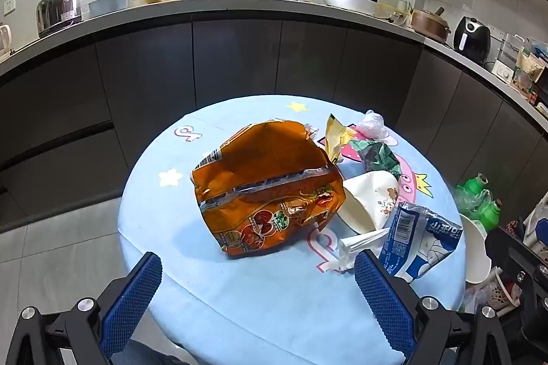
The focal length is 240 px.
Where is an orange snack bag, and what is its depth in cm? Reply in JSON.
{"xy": [266, 188], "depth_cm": 25.1}
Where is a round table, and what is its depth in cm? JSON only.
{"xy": [266, 321], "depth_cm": 20.6}
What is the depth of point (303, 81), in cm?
97.9
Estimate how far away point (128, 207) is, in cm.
28.8
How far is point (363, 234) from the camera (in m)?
0.245
